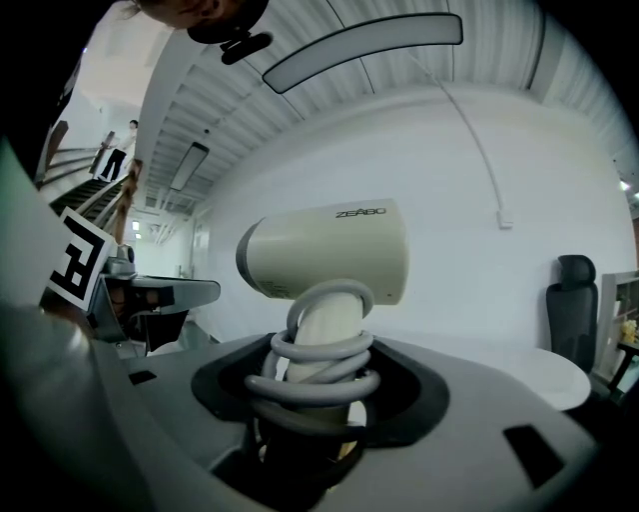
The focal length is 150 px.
The distance from the camera to the spot at (323,174) comes out to 1.1 m.
The distance from the camera to the spot at (215,133) comes out to 1.2 m.
The distance from the camera to the spot at (257,199) comes out to 1.4 m.
The distance from the camera to the spot at (444,151) comes out to 0.7 m.
The distance from the camera to the spot at (194,277) comes out to 2.1 m.
The distance from the camera to the spot at (291,167) comes out to 1.3 m.
